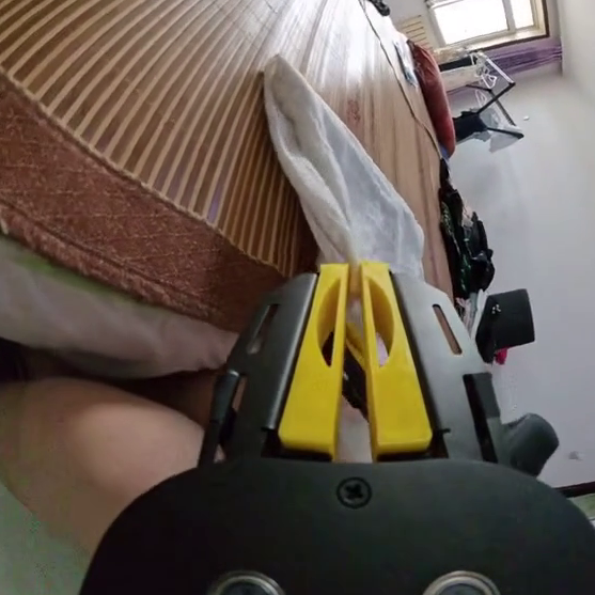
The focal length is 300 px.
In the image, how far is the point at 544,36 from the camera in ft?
9.375

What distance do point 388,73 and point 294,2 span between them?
0.794 meters

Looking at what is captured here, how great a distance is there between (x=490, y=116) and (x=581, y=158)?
1842 millimetres

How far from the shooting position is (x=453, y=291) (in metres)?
1.350

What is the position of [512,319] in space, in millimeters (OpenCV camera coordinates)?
(2363, 307, 2805)

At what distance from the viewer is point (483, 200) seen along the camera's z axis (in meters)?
4.059

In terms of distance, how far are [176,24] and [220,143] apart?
5.90 inches

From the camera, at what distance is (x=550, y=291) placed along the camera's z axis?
326.5cm

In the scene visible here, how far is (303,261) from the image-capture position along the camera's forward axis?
40.9 centimetres

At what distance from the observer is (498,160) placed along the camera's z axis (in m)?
3.968

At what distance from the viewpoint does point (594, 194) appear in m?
2.915

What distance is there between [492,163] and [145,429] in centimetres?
558.6

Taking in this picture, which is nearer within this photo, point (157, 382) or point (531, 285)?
point (157, 382)

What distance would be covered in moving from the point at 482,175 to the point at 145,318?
5.404 metres

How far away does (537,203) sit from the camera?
3512 mm

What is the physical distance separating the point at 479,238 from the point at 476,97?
3.935 m

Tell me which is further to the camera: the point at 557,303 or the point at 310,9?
the point at 557,303

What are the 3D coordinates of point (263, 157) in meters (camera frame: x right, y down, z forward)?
(-0.047, -0.170, 0.349)

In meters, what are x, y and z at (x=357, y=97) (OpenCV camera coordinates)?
(0.143, -0.530, 0.680)

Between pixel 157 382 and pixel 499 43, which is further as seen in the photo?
pixel 499 43

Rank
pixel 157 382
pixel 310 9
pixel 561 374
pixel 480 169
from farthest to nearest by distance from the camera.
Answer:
1. pixel 480 169
2. pixel 561 374
3. pixel 310 9
4. pixel 157 382

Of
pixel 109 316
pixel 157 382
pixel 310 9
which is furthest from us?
pixel 310 9

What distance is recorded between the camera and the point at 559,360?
9.990 ft
